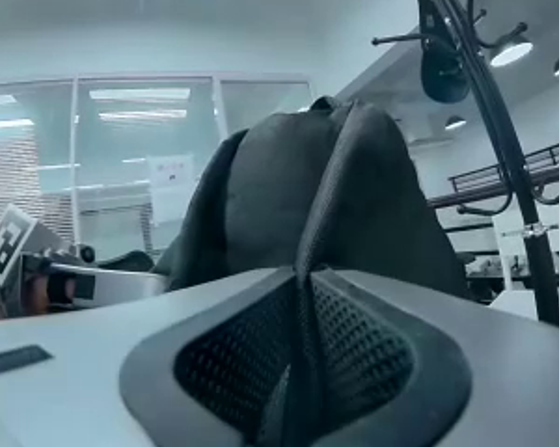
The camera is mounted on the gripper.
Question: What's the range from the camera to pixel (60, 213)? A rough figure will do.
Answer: 172 cm.

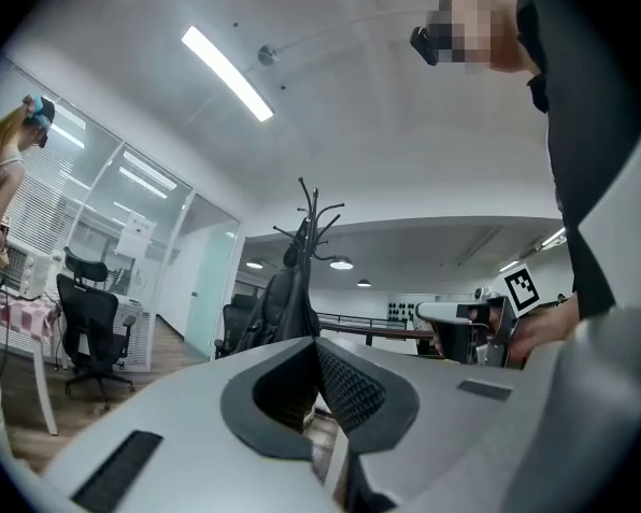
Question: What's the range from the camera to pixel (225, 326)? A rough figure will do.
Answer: 163 cm.

